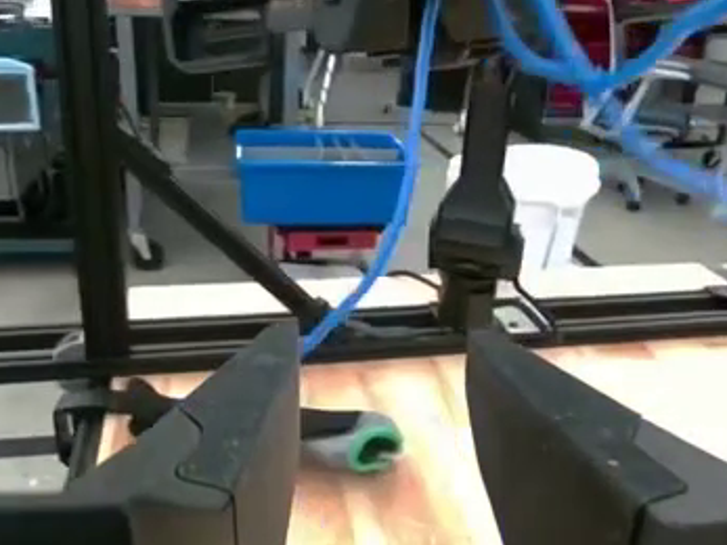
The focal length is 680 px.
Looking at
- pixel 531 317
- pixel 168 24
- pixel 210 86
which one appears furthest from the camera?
pixel 210 86

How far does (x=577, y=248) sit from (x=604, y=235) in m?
0.251

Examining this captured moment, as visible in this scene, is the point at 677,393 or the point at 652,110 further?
the point at 652,110

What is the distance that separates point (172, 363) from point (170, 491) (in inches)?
23.65

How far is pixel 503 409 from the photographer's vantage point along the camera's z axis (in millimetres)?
90

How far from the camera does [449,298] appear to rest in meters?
0.706

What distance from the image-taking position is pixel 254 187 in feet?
6.583

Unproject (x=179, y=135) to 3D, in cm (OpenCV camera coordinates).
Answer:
(-92.3, -68.5, 330.0)

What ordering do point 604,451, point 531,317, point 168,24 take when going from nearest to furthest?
point 604,451
point 168,24
point 531,317

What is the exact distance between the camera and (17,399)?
1763 mm

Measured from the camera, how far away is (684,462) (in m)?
0.068

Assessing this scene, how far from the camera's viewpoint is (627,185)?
3.636m

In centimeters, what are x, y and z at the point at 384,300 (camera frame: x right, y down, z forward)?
(2.2, 3.1, 78.4)

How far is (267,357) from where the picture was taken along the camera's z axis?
9.1 cm

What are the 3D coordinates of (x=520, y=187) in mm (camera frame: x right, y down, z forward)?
(404, -222, 1778)

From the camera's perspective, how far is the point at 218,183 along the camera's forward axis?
309.7 cm

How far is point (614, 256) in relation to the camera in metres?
2.926

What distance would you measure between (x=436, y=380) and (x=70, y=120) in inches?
15.76

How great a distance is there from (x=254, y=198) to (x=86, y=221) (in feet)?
4.874

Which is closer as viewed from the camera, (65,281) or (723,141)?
(65,281)

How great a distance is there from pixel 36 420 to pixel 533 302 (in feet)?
4.706

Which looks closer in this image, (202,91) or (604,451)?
(604,451)

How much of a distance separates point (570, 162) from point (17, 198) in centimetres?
188.1
